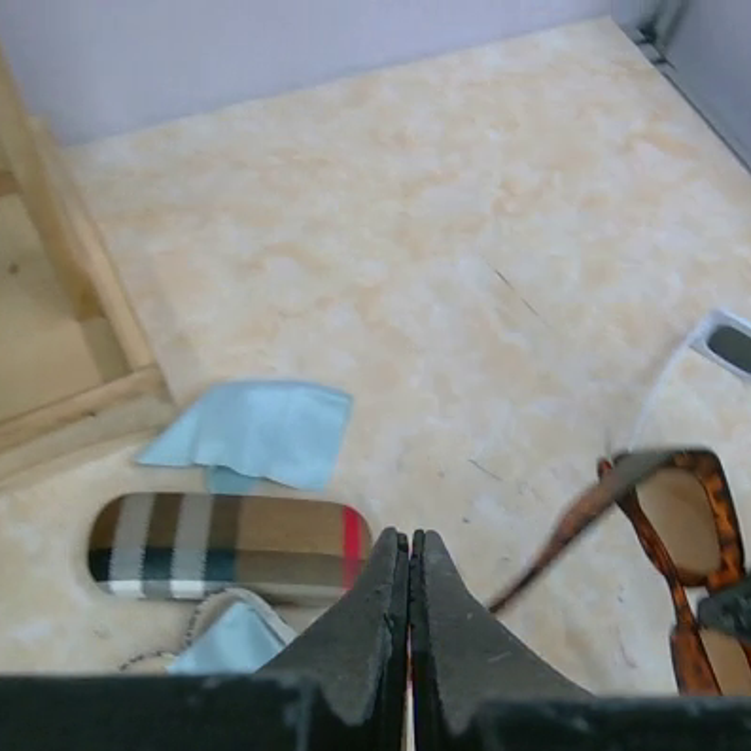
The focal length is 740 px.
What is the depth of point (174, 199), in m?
0.55
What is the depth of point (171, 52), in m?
0.54
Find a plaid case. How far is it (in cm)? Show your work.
Position in the image: (161, 543)
Edge pixels: (228, 586), (231, 495)
Apparent size = √((231 - 228)² + (586 - 495)²) = 91 px
Physical size ≈ 5.3 cm
Depth = focal length · physical size / apparent size = 740 · 5.3 / 91 = 43.1 cm
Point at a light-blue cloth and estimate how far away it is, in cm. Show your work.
Position in the image: (271, 430)
Edge pixels: (161, 436), (343, 436)
Apparent size = 343 - 161 = 182 px
Physical size ≈ 11.4 cm
Depth = focal length · physical size / apparent size = 740 · 11.4 / 182 = 46.4 cm
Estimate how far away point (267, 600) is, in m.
0.41
